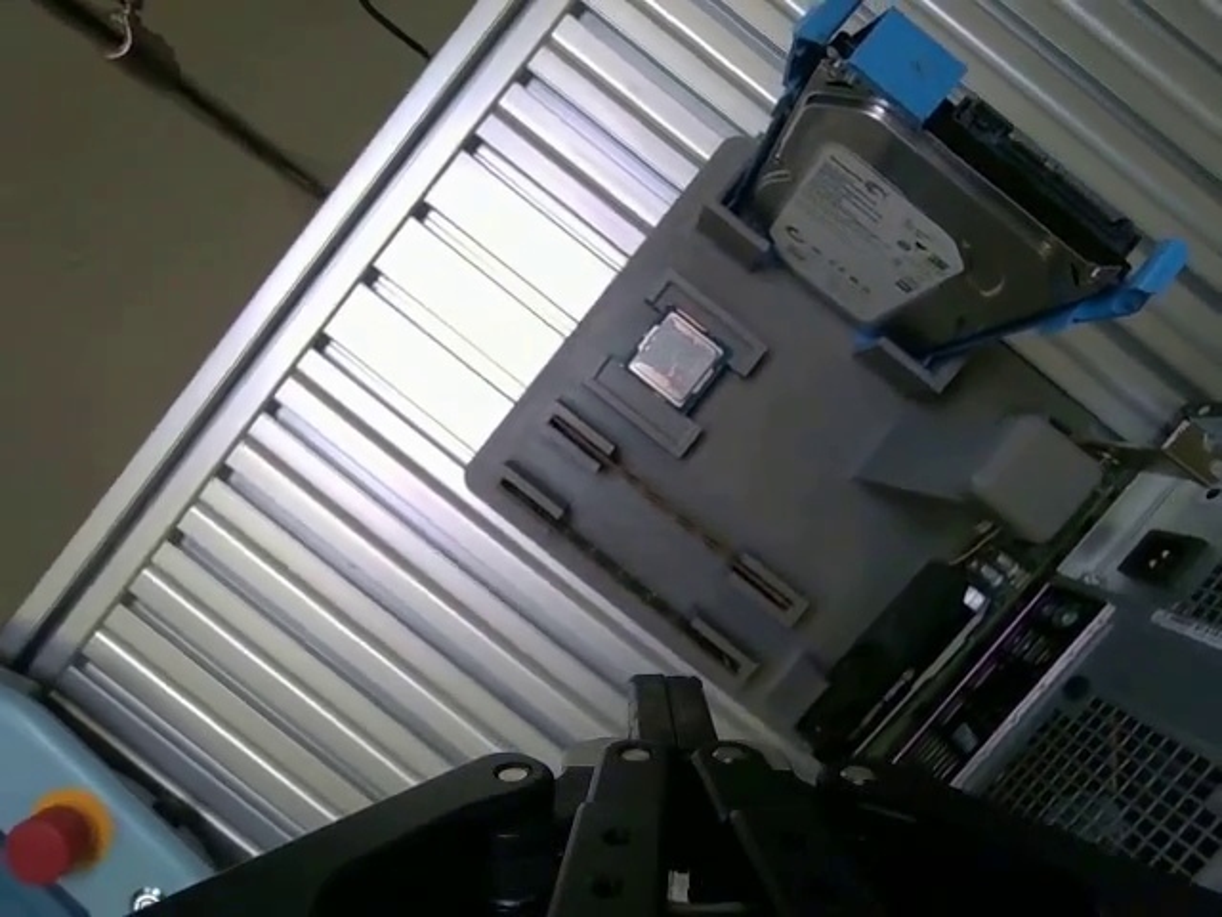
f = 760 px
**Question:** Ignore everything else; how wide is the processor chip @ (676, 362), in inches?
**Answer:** 1.3 in

